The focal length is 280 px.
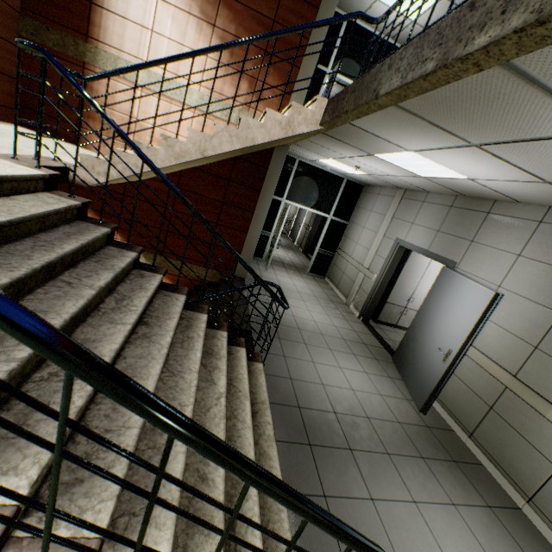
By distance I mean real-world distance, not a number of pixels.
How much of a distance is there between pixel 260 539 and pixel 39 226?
8.88 ft

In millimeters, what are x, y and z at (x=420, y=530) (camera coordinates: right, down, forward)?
(1296, 2287, 2477)

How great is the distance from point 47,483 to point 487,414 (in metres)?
4.66

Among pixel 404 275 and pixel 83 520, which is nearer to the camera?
pixel 83 520

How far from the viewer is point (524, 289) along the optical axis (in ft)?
12.0

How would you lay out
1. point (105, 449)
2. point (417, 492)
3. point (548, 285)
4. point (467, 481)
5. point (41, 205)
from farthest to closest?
point (548, 285)
point (467, 481)
point (417, 492)
point (41, 205)
point (105, 449)

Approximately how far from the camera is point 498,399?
362 centimetres

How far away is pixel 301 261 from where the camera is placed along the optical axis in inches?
425

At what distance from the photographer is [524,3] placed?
1075 millimetres

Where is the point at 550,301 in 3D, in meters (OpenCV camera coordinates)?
(3.35, 0.31, 3.37)

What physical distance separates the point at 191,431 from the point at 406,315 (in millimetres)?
7380

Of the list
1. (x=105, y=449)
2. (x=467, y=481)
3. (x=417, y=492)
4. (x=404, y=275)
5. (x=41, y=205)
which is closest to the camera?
(x=105, y=449)

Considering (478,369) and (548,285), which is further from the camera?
(478,369)

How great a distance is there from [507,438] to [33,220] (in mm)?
5440

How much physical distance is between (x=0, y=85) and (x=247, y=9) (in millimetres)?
4471

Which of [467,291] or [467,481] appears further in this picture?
[467,291]

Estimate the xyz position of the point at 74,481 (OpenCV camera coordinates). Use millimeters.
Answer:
(-893, 912, 1224)

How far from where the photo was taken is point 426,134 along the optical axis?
2711mm

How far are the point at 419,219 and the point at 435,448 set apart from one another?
14.1 ft

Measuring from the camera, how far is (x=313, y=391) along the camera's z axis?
3.77 m

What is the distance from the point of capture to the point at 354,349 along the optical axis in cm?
535

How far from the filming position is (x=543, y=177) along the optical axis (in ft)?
8.88

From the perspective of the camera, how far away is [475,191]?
4312 millimetres
